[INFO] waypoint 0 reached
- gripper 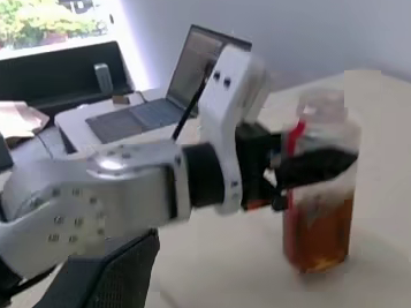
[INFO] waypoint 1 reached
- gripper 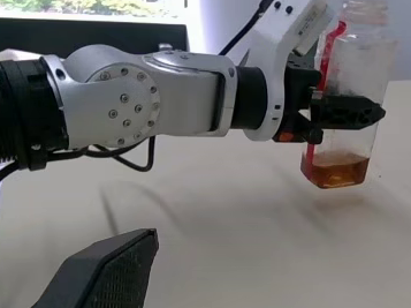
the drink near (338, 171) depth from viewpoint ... 42 centimetres
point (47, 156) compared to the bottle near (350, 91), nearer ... point (47, 156)
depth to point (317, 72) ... 36 centimetres
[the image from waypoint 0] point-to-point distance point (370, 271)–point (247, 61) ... 24 centimetres
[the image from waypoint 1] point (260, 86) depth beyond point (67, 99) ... 6 centimetres
